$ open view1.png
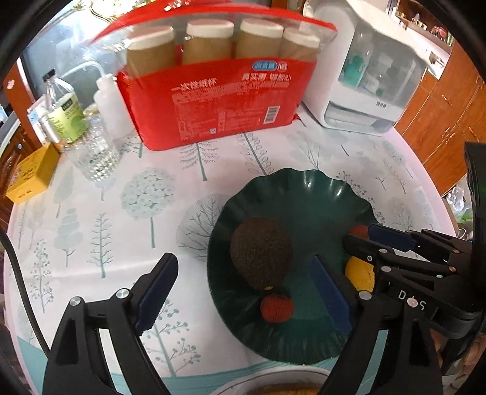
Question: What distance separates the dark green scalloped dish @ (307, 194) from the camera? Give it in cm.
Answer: 24.1

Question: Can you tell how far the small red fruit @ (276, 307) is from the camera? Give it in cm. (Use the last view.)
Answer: 15.6

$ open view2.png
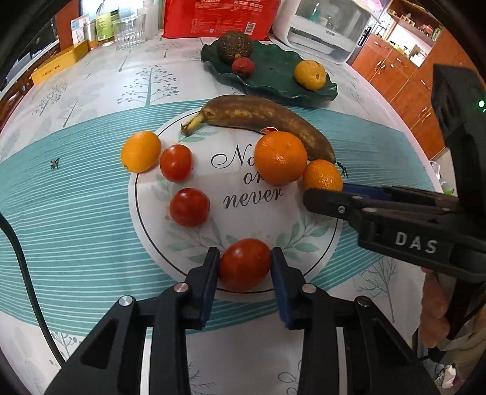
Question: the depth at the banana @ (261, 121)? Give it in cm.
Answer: 16.7

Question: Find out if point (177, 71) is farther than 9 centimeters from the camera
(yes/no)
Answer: yes

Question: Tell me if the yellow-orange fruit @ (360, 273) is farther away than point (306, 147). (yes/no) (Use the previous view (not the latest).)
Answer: no

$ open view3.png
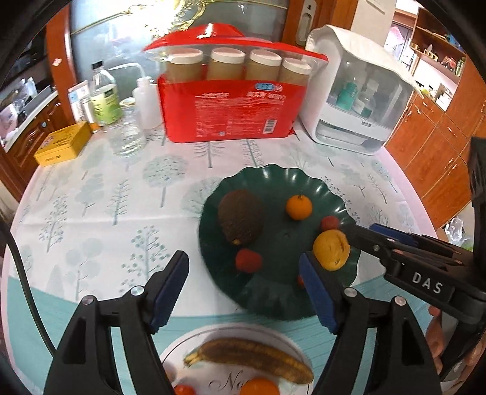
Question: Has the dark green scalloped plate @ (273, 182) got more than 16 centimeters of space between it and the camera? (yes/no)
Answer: yes

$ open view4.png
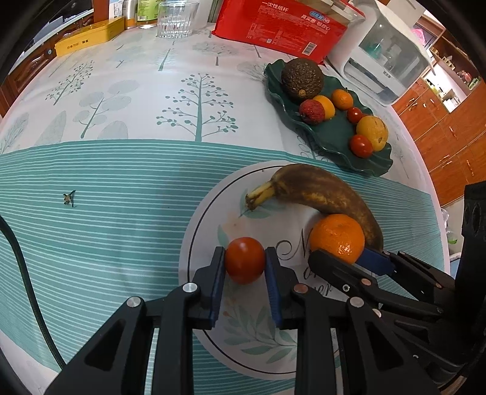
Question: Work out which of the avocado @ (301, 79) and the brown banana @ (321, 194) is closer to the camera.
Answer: brown banana

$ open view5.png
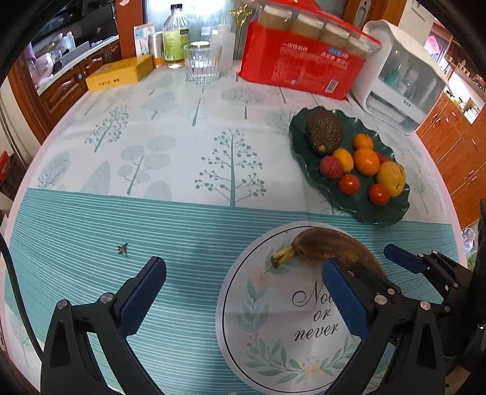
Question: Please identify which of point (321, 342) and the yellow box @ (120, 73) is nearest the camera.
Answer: point (321, 342)

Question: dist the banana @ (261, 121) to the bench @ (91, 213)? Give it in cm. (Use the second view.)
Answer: 17.5

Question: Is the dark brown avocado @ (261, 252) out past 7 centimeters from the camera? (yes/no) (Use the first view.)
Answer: yes

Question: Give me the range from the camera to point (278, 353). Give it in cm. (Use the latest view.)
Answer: 13.7

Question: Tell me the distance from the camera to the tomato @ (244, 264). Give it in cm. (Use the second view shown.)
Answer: 10.2

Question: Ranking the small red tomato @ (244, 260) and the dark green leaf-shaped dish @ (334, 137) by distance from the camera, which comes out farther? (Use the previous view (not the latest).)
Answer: dark green leaf-shaped dish

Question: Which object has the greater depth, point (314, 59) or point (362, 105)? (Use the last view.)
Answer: point (362, 105)

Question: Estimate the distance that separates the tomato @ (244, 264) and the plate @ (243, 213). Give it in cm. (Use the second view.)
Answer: 5.3

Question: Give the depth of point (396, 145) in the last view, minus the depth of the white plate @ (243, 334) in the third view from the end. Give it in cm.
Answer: 15.4

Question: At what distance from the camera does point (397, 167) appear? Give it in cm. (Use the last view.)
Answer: 20.5

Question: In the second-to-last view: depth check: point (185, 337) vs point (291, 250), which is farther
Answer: point (291, 250)

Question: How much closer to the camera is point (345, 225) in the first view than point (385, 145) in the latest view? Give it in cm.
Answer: 5.6

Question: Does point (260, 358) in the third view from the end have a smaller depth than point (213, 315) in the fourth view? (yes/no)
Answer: no

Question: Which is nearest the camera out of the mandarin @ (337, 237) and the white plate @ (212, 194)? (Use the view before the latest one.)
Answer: mandarin

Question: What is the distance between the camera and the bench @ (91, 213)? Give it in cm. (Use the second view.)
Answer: 11.8

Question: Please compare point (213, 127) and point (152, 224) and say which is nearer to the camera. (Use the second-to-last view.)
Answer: point (152, 224)

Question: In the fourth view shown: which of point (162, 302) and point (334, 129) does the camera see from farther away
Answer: point (334, 129)

